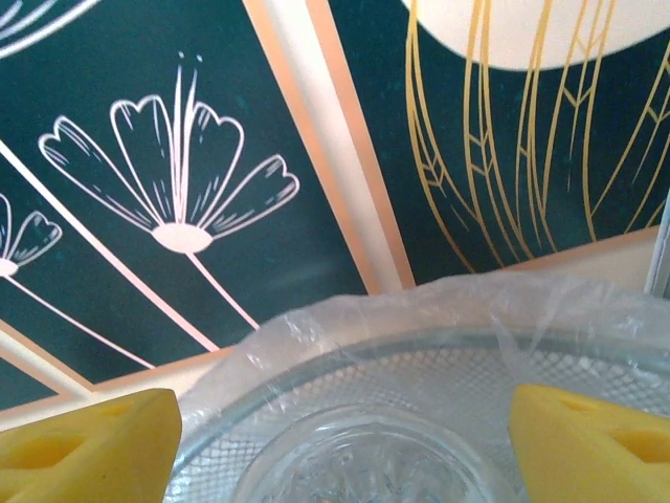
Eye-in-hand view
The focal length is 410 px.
The surface at x=330, y=139 lies at roughly 10.7 inches from the camera.
The surface at x=345, y=327 and the surface at x=619, y=56 differ in depth, and the closer of them is the surface at x=345, y=327.
Between the surface at x=381, y=403 and the surface at x=242, y=301, the object deeper in the scene is the surface at x=242, y=301.
From the lens, the surface at x=140, y=119 is about 10.0 inches away.
